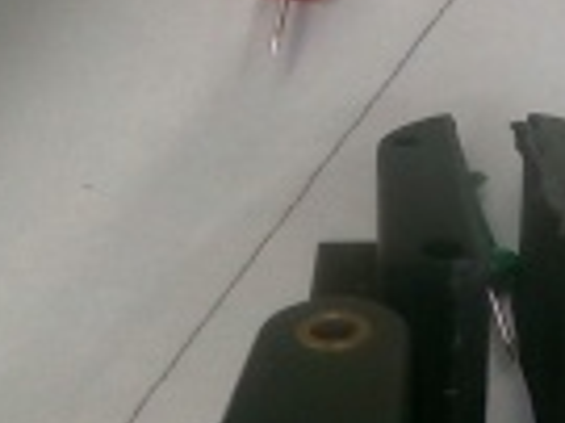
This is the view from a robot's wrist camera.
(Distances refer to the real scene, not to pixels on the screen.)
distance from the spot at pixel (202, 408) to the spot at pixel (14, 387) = 2.2 cm
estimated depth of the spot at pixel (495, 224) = 10.2 cm
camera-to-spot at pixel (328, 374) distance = 7.1 cm
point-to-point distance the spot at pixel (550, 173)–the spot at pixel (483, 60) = 2.9 cm
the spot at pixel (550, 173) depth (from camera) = 8.8 cm
